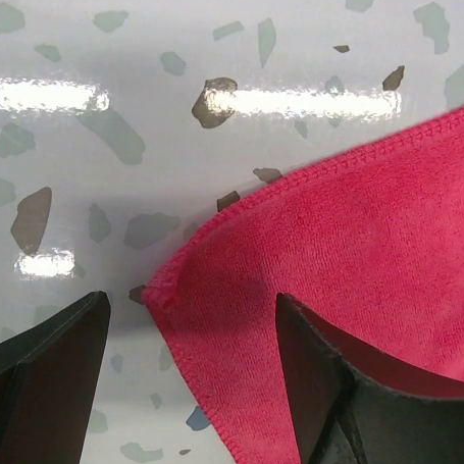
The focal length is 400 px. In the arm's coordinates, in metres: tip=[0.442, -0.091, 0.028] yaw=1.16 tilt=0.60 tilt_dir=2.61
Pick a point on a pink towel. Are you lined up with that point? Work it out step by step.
Pink towel: at (400, 236)
Going straight down, the gripper lands at: (189, 289)
Offset right in the image ≈ 0.087 m
Offset up in the image ≈ 0.020 m
Image right, in the arm's axes = (cos(yaw), sin(yaw)) = (cos(1.16), sin(1.16)) = (0.399, 0.917)
Image up, in the arm's axes = (-sin(yaw), cos(yaw)) = (-0.917, 0.399)
Move = offset right * image right + offset up * image up = 0.087 * (0.399, 0.917) + 0.020 * (-0.917, 0.399) = (0.016, 0.088) m
New position = tip + move = (0.442, -0.091) + (0.016, 0.088) = (0.458, -0.003) m
Length of the move = sqrt(0.016^2 + 0.088^2) = 0.089 m
Lined up (within 0.02 m)? 0.089 >= 0.02, so no
